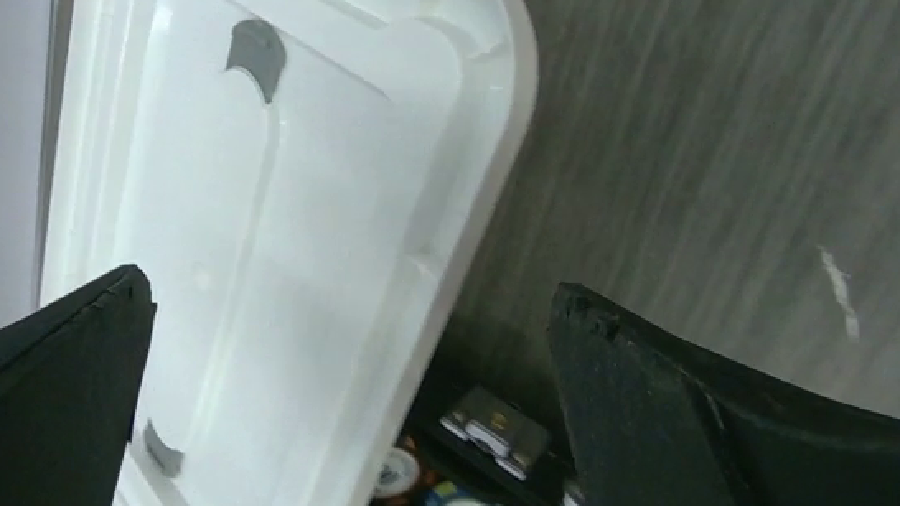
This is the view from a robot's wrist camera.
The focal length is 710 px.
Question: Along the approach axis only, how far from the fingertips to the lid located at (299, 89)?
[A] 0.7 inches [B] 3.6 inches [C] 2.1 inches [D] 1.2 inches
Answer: [B] 3.6 inches

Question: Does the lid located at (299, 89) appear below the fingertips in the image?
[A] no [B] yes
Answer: [A] no

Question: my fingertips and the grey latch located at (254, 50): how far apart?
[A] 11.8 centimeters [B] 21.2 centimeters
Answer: [A] 11.8 centimeters

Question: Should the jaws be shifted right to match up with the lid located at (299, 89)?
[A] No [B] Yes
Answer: [A] No

